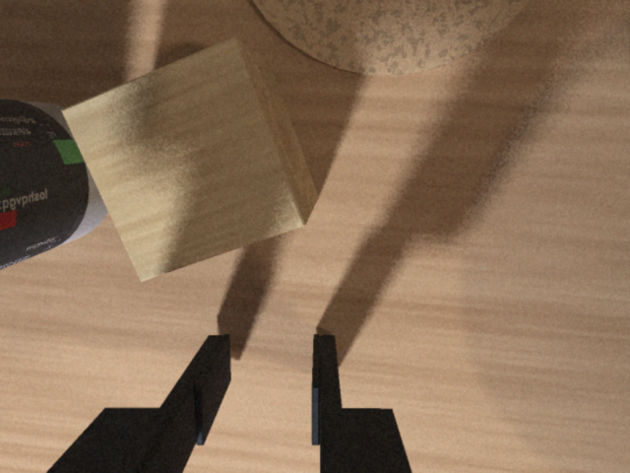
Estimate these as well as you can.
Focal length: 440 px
Question: Estimate the real-world distance between pixel column 586, row 153 and the cube at column 195, row 158.
A: 11.1cm
B: 17.2cm
Answer: A

Question: In terms of depth, which comes first from the camera: pixel column 280, row 297 or the cube at column 195, row 158?
A: pixel column 280, row 297
B: the cube at column 195, row 158
Answer: B

Question: Distance of pixel column 220, row 449 relative to pixel column 288, row 430?
A: 1.4cm
B: 0.8cm
C: 2.8cm
D: 5.4cm
Answer: C

Question: What's the z-distance of pixel column 220, row 449 from the camera?
A: 5.9cm
B: 16.6cm
C: 9.9cm
Answer: B

